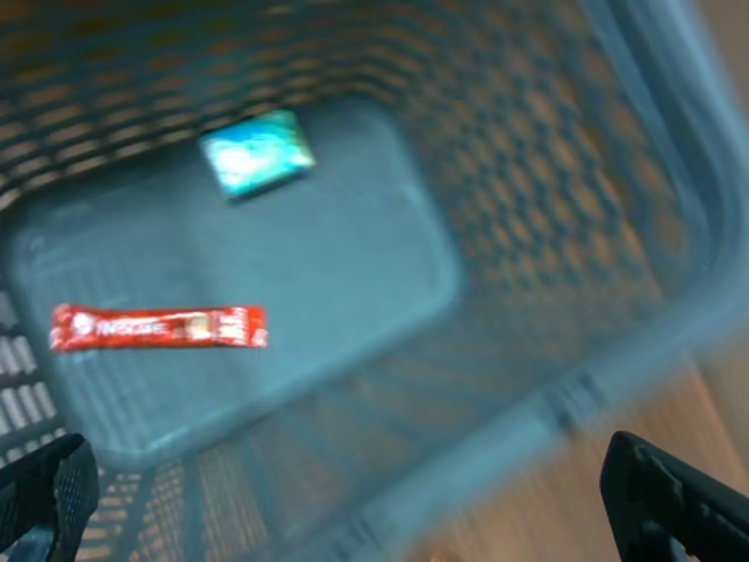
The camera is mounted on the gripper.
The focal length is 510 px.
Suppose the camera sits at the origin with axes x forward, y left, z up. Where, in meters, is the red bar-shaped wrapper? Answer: (0.397, 0.152, -0.035)
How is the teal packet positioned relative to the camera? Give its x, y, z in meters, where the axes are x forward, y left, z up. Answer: (0.419, 0.079, 0.107)
